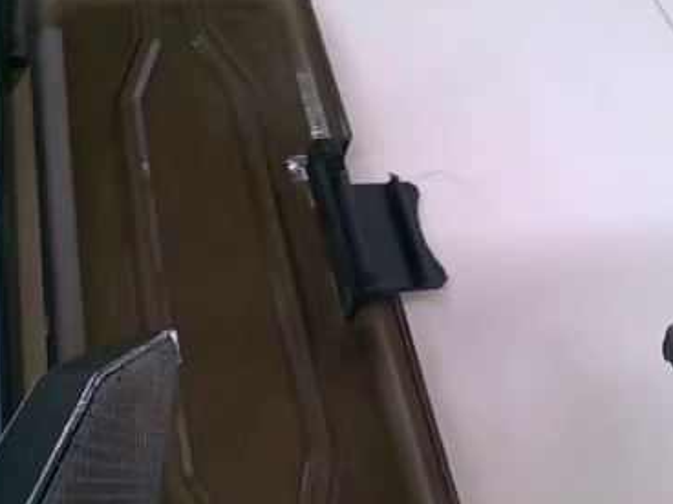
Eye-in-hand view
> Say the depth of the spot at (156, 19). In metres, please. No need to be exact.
Around 0.23 m
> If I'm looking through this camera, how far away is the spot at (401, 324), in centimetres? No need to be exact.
Around 19 cm
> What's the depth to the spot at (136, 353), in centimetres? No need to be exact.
Around 8 cm
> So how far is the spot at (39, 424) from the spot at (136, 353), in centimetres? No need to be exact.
Around 2 cm
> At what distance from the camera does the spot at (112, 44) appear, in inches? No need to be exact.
Around 9 in
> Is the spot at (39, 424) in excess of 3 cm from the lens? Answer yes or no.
Yes
